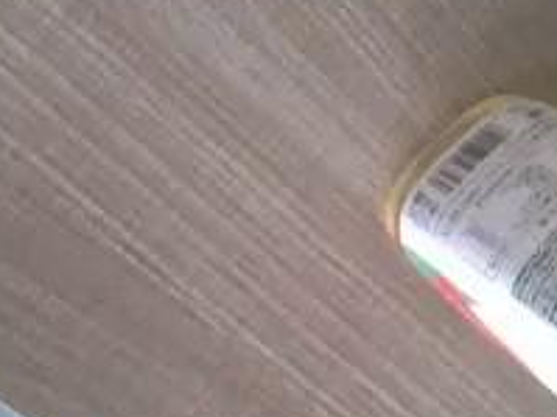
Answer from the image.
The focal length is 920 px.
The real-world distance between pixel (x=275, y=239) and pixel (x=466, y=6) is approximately 8.7cm.
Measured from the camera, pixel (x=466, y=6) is 27.5cm away.
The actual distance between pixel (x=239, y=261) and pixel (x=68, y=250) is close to 5.2cm.
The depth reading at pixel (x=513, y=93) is 28.9cm.
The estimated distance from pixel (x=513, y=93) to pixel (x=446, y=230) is 5.9cm.
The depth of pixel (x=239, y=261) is 27.6cm.
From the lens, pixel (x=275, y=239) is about 27.8cm away.
